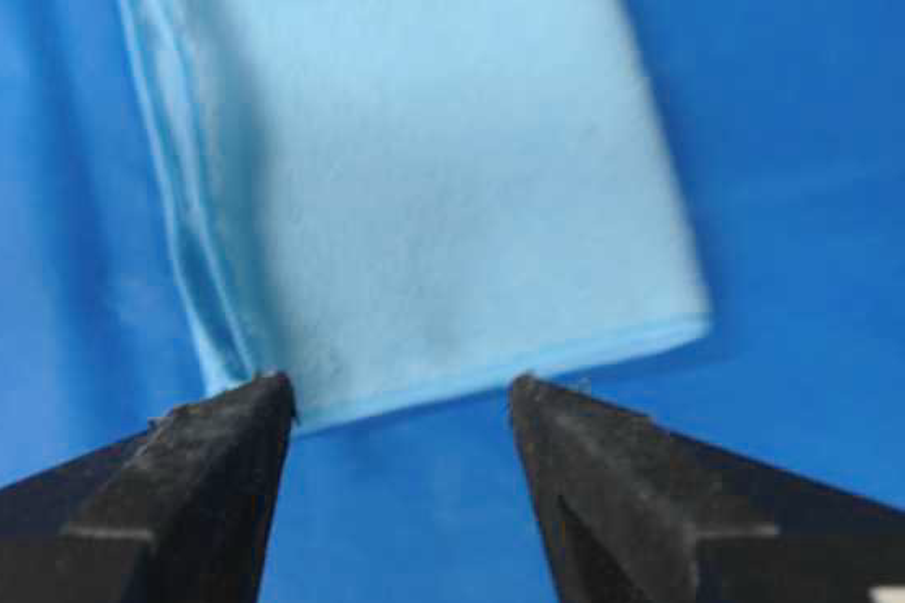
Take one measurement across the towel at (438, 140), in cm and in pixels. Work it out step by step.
Physical size ≈ 14.9 cm
Opposite edges: (164, 202), (649, 93)
Size in pixels = √((649 − 164)² + (202 − 93)²) = 497 px
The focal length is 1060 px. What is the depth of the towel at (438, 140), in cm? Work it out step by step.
Depth = focal length × physical size ÷ size in pixels = 1060 × 14.9 ÷ 497 = 31.8 cm
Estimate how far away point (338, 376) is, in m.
0.309
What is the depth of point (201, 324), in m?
0.308
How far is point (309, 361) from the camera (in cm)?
30.8
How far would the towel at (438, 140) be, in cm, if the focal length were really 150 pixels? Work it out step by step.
Depth = focal length × physical size ÷ size in pixels = 150 × 14.9 ÷ 497 = 4.5 cm
